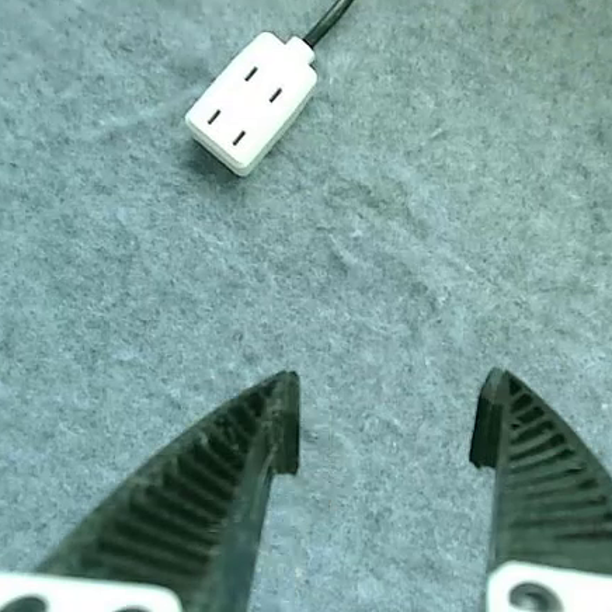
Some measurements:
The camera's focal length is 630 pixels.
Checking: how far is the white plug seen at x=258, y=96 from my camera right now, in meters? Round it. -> 0.24
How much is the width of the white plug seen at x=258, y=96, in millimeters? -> 31
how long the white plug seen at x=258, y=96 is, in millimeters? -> 57
